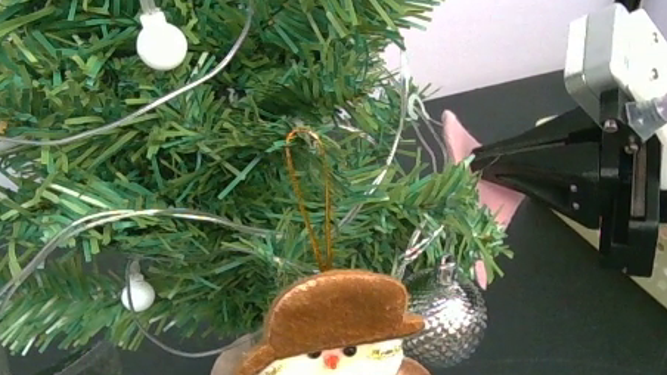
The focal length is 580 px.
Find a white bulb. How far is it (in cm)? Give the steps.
Pixel: (161, 40)
Opposite edges: (141, 59), (175, 25)
Size in the image = √((175 - 141)² + (59 - 25)²) = 48 px
Real size ≈ 1.5 cm
Distance from the camera = focal length · real size / size in the image = 580 · 1.5 / 48 = 18.1 cm
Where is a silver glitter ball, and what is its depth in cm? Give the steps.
Pixel: (447, 298)
Opposite edges: (444, 367), (447, 259)
Size in the image = √((447 - 444)² + (367 - 259)²) = 108 px
Real size ≈ 4.9 cm
Distance from the camera = focal length · real size / size in the image = 580 · 4.9 / 108 = 26.3 cm
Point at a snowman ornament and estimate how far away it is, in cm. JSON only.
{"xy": [325, 358], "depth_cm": 19.4}
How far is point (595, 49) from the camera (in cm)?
24.0
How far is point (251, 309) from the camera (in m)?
0.301
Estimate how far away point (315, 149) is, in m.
0.166
